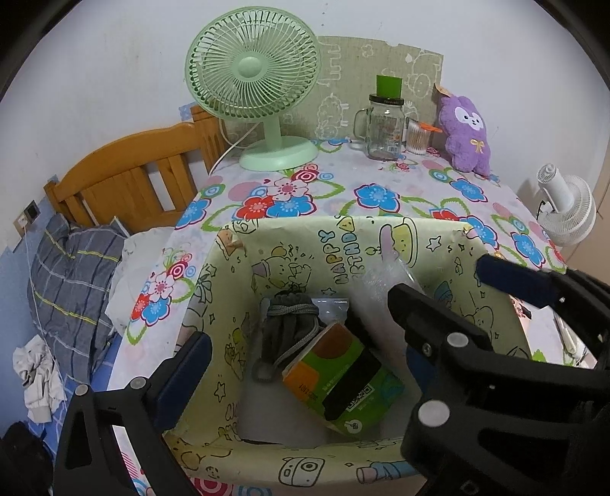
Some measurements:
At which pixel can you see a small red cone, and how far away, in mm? I can't find the small red cone in this picture.
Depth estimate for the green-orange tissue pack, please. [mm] About 133 millimetres.
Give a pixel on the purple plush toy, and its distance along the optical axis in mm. x=464, y=133, 388 millimetres
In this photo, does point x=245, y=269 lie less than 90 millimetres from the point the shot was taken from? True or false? False
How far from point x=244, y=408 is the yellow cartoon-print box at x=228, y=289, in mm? I get 96 millimetres.
